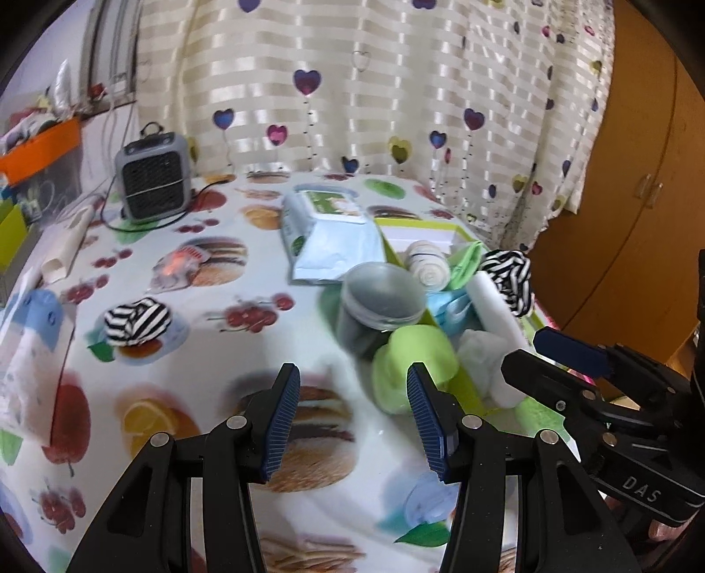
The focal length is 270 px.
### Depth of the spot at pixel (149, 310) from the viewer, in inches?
7.5

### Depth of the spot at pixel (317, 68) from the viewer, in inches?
16.8

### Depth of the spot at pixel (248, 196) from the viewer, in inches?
16.6

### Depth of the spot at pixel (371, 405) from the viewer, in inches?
8.1

